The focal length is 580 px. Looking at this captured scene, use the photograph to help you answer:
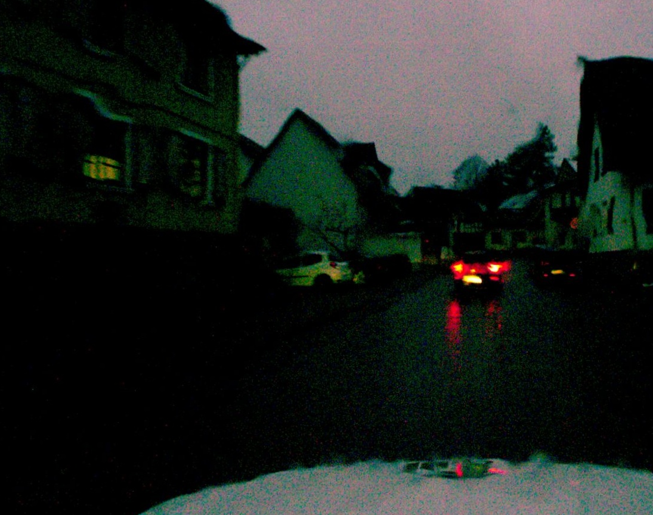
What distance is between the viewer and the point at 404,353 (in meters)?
8.29

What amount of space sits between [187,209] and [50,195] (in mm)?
4101

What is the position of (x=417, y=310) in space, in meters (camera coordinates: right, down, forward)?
(2.14, 1.25, 13.59)

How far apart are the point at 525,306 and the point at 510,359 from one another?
7.05m

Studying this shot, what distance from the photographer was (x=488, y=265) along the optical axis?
18202 millimetres

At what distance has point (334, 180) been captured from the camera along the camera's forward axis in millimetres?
34663

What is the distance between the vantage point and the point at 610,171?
23.3 metres

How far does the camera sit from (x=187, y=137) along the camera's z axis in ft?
51.6

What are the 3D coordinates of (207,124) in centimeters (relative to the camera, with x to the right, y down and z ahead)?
(-315, -356, 1650)

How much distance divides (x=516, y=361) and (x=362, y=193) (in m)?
27.3

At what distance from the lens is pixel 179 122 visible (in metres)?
15.4

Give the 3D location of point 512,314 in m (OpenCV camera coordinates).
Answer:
(4.10, 1.27, 12.43)

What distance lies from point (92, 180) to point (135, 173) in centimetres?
115

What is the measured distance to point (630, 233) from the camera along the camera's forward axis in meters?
21.1

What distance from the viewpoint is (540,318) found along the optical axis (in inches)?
467

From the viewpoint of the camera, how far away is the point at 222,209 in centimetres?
1704

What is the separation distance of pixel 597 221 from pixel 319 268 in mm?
14973

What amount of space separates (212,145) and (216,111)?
1.04m
